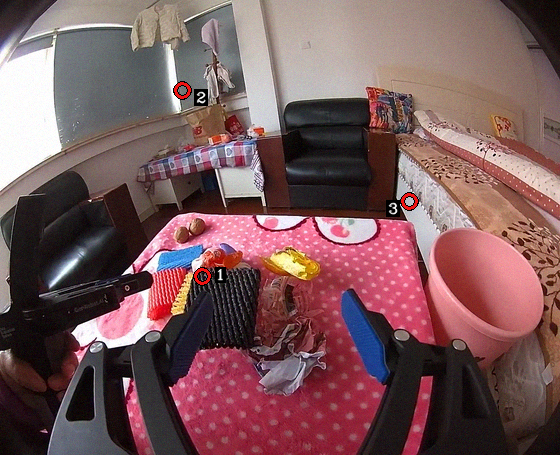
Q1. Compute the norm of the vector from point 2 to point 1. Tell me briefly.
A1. The distance from point 2 to point 1 is 2.68 m.

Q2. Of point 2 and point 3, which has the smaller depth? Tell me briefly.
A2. From the camera's viewpoint, the closer of point 2 and point 3 is point 3.

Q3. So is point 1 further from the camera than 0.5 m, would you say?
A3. No

